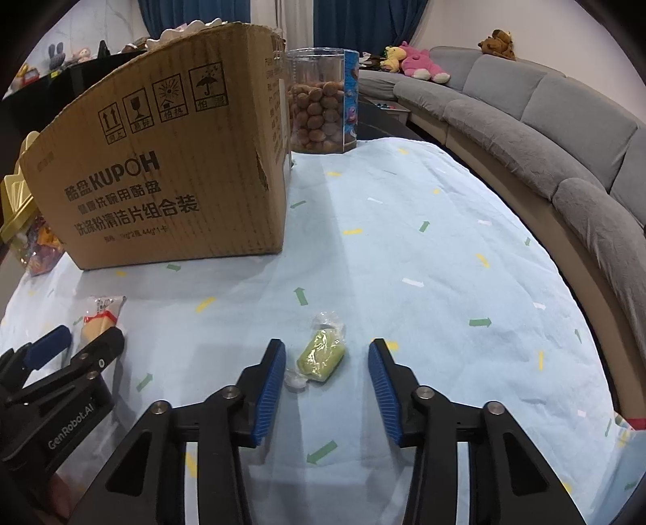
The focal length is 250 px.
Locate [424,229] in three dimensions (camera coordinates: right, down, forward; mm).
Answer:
(81, -41, 194)

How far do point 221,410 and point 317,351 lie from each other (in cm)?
6.2

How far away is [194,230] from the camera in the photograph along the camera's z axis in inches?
5.94

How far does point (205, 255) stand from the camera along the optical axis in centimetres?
17.1

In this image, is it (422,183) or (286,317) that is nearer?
(286,317)

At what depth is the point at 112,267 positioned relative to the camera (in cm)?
17.3

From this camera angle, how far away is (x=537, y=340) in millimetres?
123

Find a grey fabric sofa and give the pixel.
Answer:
(565, 141)

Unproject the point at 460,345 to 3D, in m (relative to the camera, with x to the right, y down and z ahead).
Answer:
(0.078, 0.039, 0.128)

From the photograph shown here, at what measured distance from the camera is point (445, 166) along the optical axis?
0.271 meters

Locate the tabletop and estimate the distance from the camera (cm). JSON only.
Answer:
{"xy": [444, 250], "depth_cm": 17.7}

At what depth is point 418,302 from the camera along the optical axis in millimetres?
148

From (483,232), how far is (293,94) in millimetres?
259

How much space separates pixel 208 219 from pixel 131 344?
0.335 ft

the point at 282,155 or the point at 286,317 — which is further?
the point at 282,155

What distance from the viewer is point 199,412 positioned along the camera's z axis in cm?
6.9

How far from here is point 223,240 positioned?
16.1cm

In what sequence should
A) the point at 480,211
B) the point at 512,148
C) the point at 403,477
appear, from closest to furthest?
the point at 403,477, the point at 480,211, the point at 512,148

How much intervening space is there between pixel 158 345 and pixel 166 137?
0.124m
